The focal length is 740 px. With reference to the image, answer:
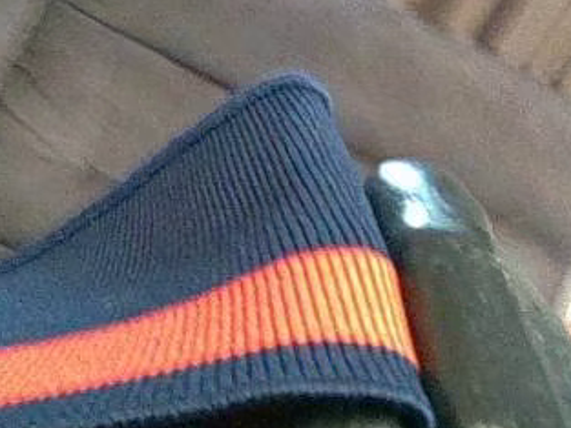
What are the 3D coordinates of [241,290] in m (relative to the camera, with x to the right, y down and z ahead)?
(-0.004, 0.007, 0.065)

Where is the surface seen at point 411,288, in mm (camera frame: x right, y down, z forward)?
(11, 7, 66)

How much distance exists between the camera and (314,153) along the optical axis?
0.262ft

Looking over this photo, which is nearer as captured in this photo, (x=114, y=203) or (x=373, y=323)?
(x=373, y=323)

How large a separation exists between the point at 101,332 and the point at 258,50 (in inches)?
35.38

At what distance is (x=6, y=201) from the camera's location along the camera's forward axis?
880 mm

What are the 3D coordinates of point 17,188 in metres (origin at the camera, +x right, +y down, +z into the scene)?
(-0.326, -0.032, 0.879)

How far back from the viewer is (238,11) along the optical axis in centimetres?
93.5

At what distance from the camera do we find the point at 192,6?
3.040 ft

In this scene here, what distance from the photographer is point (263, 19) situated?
0.941 metres

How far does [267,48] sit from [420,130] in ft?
0.753

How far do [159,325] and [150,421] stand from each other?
1.1 centimetres

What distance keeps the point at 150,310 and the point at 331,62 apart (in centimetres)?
91.4

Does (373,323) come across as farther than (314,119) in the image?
No

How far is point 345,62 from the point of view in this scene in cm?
96.1

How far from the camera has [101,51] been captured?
91.0 cm

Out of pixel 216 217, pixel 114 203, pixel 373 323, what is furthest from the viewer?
pixel 114 203

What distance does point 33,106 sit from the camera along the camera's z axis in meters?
0.887

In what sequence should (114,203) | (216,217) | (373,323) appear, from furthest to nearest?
(114,203) > (216,217) > (373,323)

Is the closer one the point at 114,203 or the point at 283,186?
the point at 283,186

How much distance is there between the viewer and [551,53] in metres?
1.253

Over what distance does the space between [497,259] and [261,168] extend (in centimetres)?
2.7
